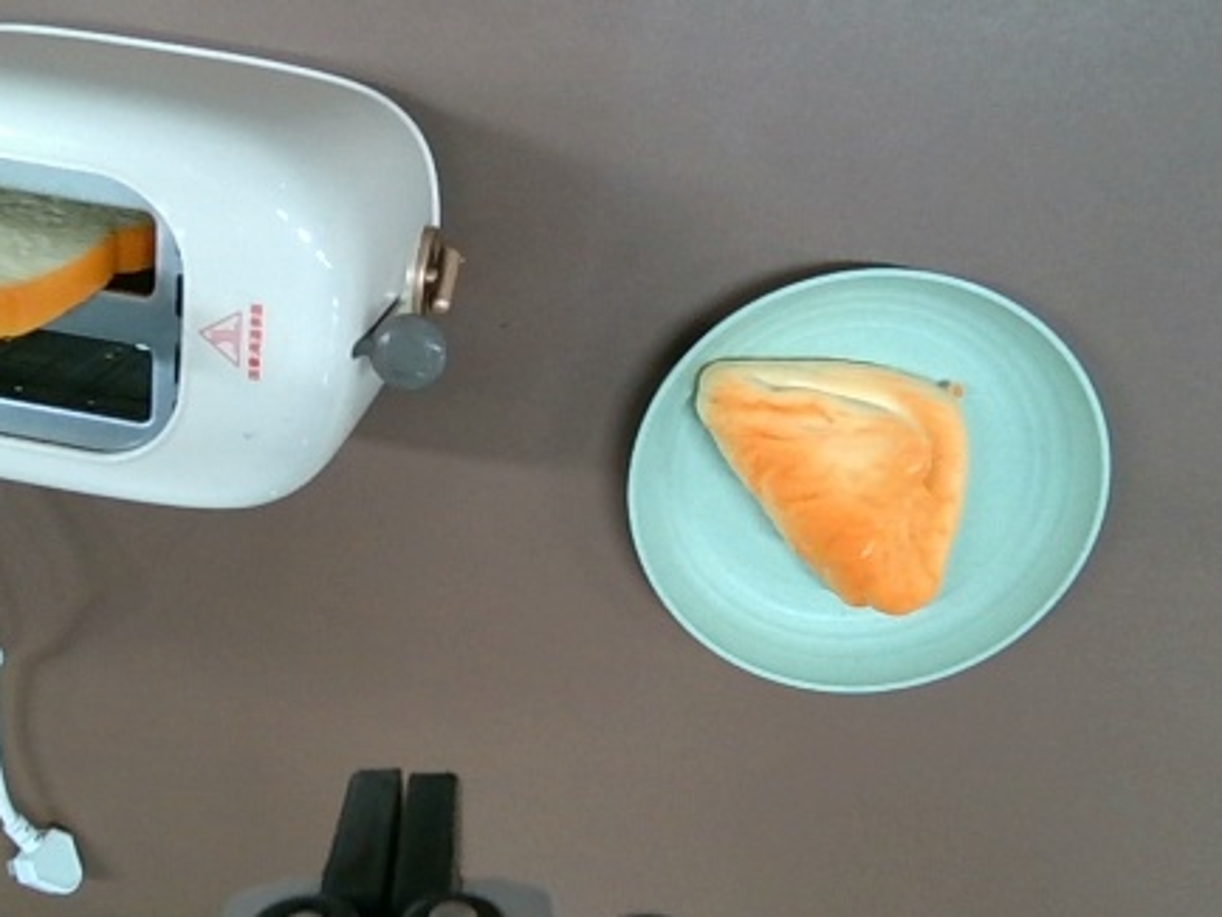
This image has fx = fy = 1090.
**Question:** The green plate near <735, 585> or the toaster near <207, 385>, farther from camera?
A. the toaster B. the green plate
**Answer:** B

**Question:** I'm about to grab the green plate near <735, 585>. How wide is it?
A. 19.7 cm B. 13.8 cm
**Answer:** A

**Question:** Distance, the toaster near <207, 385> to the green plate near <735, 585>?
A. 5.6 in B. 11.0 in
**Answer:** B

